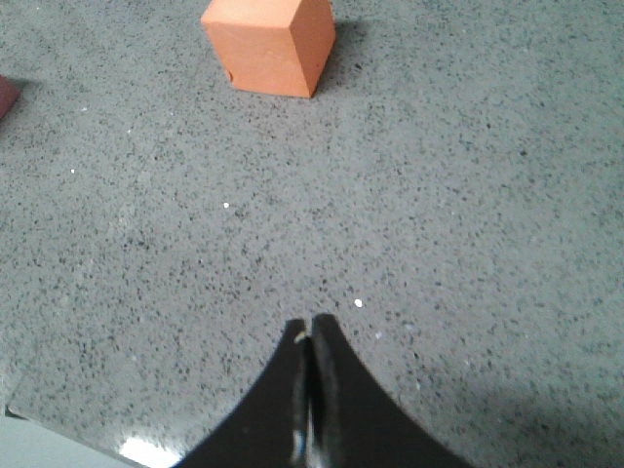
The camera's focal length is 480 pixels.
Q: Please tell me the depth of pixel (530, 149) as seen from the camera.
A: 10.2 inches
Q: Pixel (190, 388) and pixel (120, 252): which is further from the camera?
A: Pixel (120, 252)
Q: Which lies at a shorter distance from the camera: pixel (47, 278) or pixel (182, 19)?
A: Pixel (47, 278)
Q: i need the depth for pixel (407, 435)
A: 2.7 inches
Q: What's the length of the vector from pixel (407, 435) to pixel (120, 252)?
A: 10.3 inches
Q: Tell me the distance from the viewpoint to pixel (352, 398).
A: 3.1 inches
